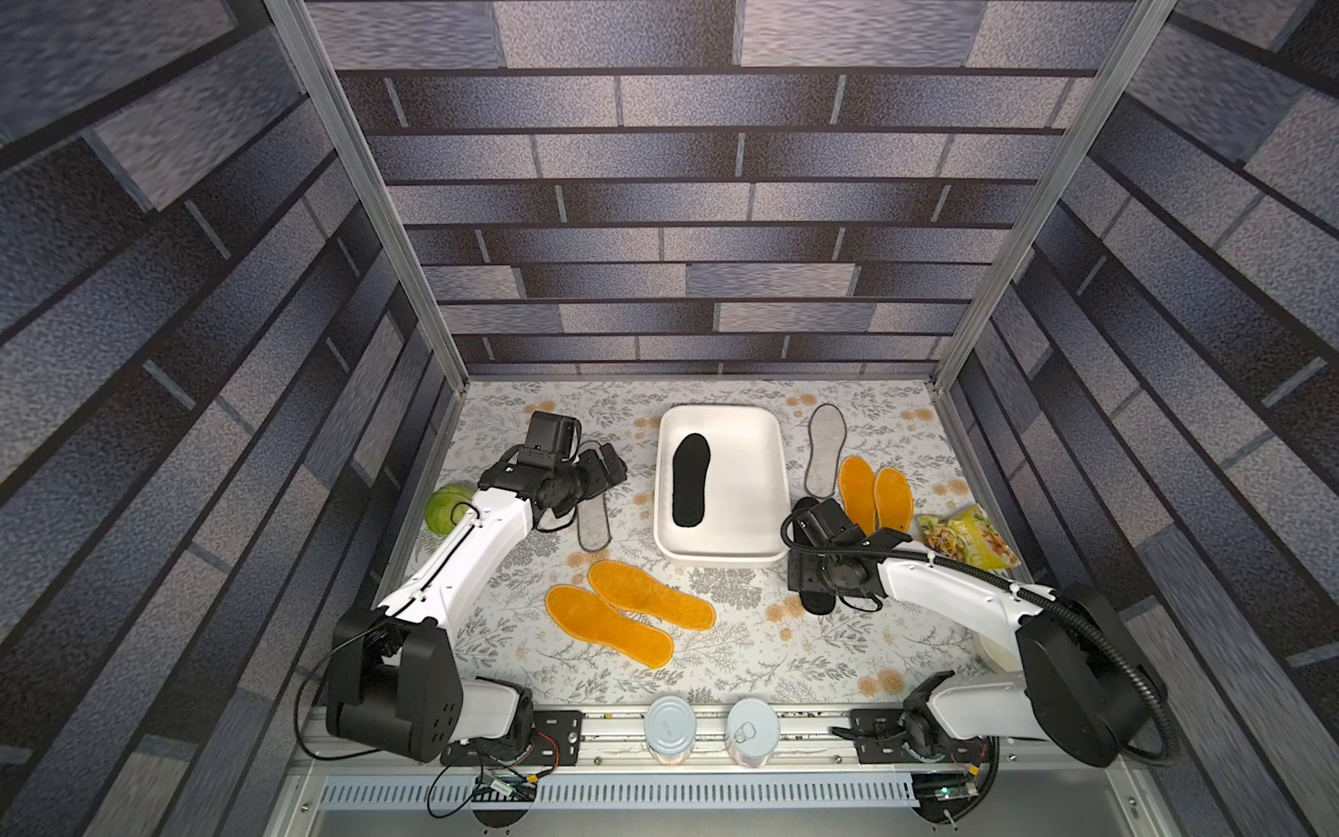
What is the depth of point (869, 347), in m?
1.217
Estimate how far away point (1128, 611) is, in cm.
75.8
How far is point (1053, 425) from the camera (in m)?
0.910
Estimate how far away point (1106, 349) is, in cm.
79.3
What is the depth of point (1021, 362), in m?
1.004
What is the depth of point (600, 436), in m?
1.126
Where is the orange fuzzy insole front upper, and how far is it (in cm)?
(621, 586), 90.1 cm
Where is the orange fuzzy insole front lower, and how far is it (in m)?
(578, 613), 0.872 m
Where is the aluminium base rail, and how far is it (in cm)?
(878, 765), 73.6 cm
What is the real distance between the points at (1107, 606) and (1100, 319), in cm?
56.2
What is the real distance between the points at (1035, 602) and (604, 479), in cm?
53.9
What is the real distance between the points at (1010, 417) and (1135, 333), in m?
0.311
